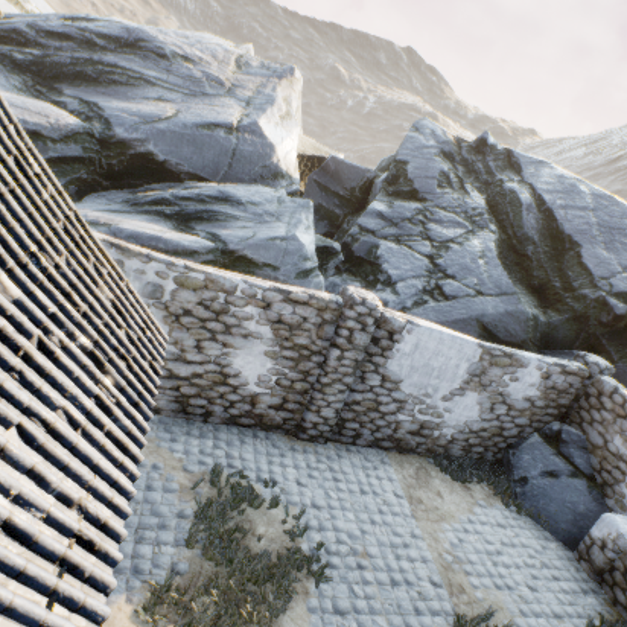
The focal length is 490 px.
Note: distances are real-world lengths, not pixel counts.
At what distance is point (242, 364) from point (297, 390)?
1.20 m

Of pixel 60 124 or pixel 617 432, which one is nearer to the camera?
pixel 617 432

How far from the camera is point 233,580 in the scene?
6.18 metres

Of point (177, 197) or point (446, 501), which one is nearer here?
point (446, 501)

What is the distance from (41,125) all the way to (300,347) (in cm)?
1018

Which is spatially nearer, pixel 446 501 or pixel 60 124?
pixel 446 501

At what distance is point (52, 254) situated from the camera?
420 centimetres

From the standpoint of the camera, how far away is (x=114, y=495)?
3.33 meters

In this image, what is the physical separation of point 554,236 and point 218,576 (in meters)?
13.6

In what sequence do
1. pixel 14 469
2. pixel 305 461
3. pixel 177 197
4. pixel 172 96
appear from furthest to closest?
pixel 172 96
pixel 177 197
pixel 305 461
pixel 14 469

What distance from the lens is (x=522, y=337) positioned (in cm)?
1250

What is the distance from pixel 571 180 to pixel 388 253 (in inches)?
290

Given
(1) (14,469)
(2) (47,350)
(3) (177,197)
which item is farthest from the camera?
(3) (177,197)

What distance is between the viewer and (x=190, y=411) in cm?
929

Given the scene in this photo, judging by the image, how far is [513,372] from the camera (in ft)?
33.3

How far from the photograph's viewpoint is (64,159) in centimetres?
1494

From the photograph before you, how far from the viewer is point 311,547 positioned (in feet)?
23.9

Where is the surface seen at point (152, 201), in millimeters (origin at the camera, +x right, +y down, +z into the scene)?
(-4259, -2927, 14034)

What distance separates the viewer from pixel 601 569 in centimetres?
833

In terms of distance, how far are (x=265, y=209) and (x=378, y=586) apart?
34.3 feet

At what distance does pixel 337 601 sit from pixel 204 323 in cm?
496

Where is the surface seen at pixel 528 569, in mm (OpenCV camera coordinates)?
(3980, 4730, 8198)

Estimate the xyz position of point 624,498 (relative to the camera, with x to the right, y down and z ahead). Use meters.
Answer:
(6.38, 3.77, 9.09)
